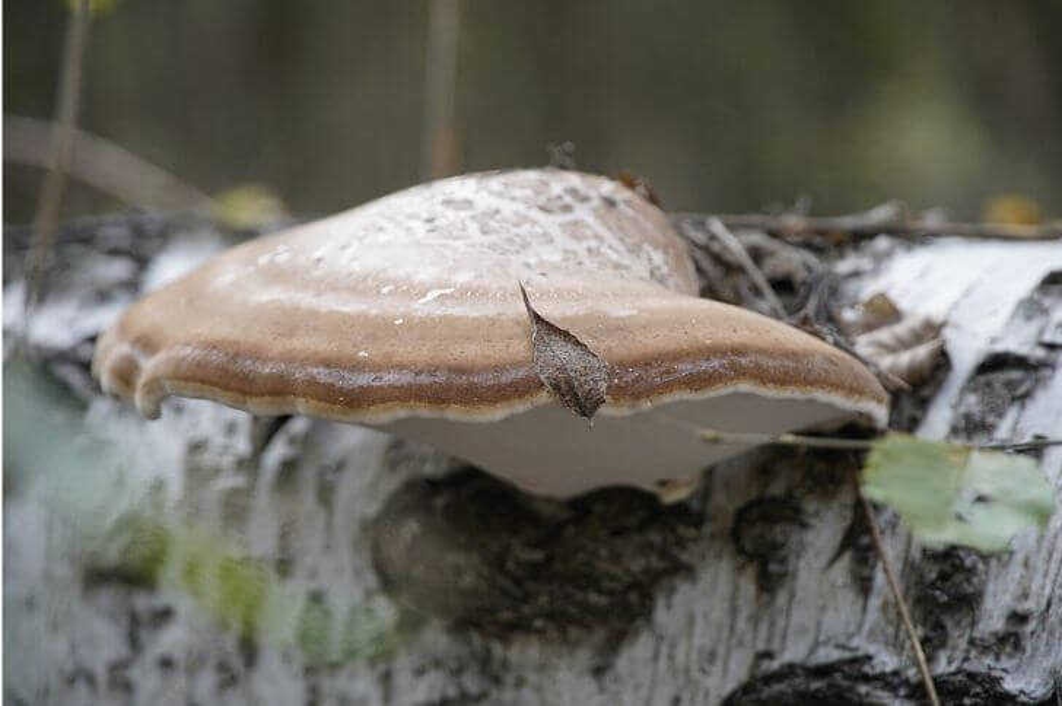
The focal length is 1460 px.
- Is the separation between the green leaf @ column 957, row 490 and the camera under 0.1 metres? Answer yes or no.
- No.
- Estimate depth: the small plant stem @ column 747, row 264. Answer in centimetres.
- 34 centimetres.
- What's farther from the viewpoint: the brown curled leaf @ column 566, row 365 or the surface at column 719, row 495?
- The surface at column 719, row 495.
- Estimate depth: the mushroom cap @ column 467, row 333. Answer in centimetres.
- 25 centimetres.
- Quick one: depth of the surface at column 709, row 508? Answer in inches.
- 12 inches.
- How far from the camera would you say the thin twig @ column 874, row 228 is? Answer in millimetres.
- 370 millimetres.
